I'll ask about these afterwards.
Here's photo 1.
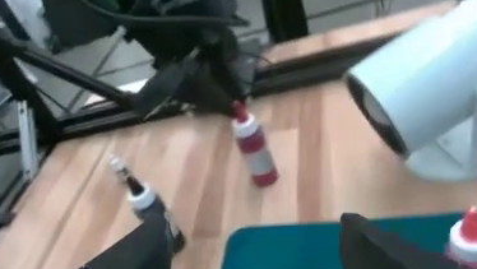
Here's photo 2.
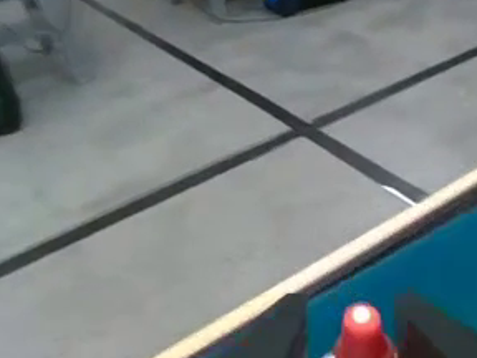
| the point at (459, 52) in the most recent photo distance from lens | 242 cm |
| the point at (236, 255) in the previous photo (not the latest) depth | 40 cm |
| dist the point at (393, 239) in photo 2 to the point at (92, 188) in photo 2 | 180 cm |
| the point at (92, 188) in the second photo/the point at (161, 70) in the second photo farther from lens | the point at (161, 70) in the second photo |
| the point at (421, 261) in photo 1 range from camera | 8 cm |
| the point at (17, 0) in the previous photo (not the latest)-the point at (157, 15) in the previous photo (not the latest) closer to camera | the point at (157, 15) in the previous photo (not the latest) |
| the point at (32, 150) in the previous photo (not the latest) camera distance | 76 cm |
